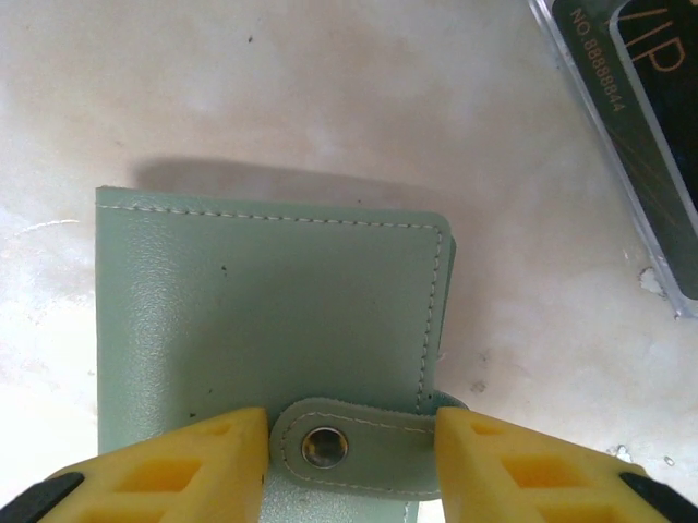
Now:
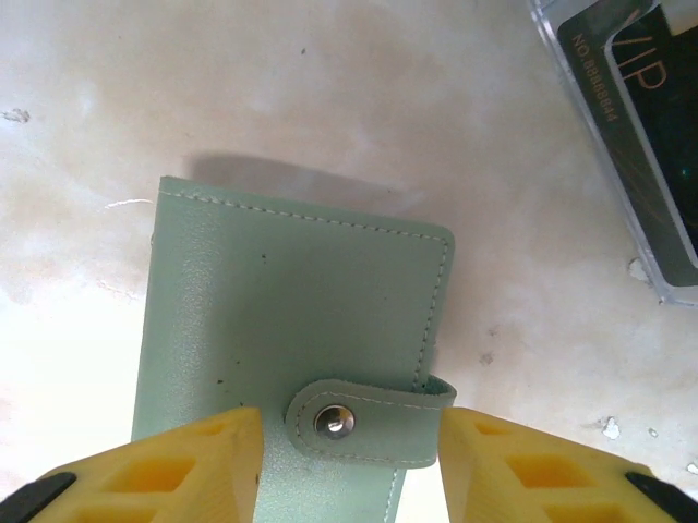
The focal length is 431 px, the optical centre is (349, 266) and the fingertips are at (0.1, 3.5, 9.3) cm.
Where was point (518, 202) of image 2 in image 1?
[511, 207]
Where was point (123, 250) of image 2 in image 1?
[51, 279]
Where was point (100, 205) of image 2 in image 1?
[19, 228]
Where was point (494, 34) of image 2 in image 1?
[478, 12]
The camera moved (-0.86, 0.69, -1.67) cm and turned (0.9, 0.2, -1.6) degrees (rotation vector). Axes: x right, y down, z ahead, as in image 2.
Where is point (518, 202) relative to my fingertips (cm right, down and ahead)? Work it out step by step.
Same point in image 1: (511, 207)
Lens distortion: small, but the point shifts too little to triangulate reliably
Depth ~ 12.5 cm
Right of the camera = (x - centre x) * depth / focal length = (518 - 349) * 12.5 / 431 = 4.9 cm
Down from the camera = (y - centre y) * depth / focal length = (202 - 266) * 12.5 / 431 = -1.9 cm
Offset = (right, down, depth) - fingertips = (4.9, -1.9, 12.5) - (0.1, 3.5, 9.3) = (4.8, -5.4, 3.2) cm
If I closed now, would that point be between the fingertips? no
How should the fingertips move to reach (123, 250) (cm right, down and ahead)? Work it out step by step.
Same point in image 1: (51, 279)
Lens distortion: small
Without the rotation = (51, 279) rotated by (-0.9, -0.2, 1.6) degrees = (48, 277)
Shift in x = 48 - 123 = -75 px
Pixels from centre = 48 - 349 = -301 px
Depth = (focal length * move right - pixels from centre * move ahead) / shift = (431 * (-0.86) - (-301) * (-1.67)) / (-75) = (-370.66 - 502.67) / (-75) = -873.33 / (-75) = 11.6 cm
Right of the camera = (x - centre x) * depth / focal length = (123 - 349) * 11.6 / 431 = -6.1 cm
Down from the camera = (y - centre y) * depth / focal length = (250 - 266) * 11.6 / 431 = -0.4 cm
Offset = (right, down, depth) - fingertips = (-6.1, -0.4, 11.6) - (0.1, 3.5, 9.3) = (-6.2, -3.9, 2.3) cm
If I closed now, would that point be between the fingertips? no
